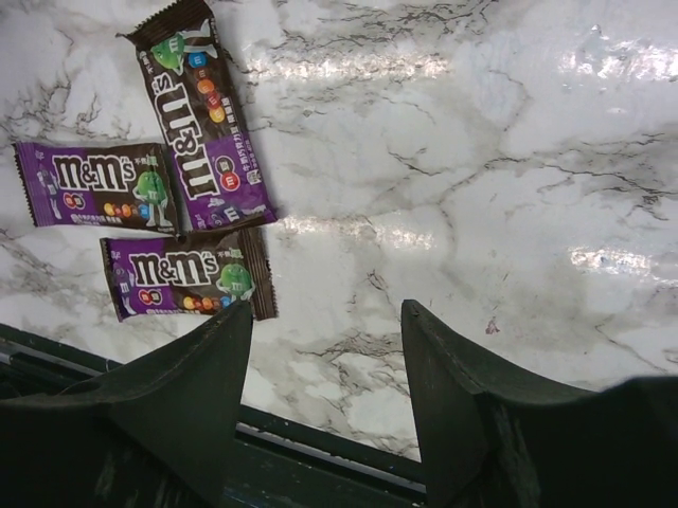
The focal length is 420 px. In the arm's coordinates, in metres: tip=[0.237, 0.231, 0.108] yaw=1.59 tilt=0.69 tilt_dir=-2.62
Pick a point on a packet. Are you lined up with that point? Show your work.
Packet: at (180, 53)
Spot straight below the gripper: (394, 247)
Gap right in the picture ≈ -0.111 m
Gap up in the picture ≈ 0.105 m
Picture right, in the arm's axes = (cos(yaw), sin(yaw)) = (cos(1.59), sin(1.59)) = (-0.019, 1.000)
Picture up, in the arm's axes = (-sin(yaw), cos(yaw)) = (-1.000, -0.019)
Move = gap right * picture right + gap up * picture up = -0.111 * (-0.019, 1.000) + 0.105 * (-1.000, -0.019) = (-0.103, -0.113) m
Target = tip + move = (0.237, 0.231) + (-0.103, -0.113) = (0.134, 0.118) m
Distance to move = sqrt((-0.103)^2 + (-0.113)^2) = 0.153 m
Lined up (within 0.02 m)? 0.153 >= 0.02, so no
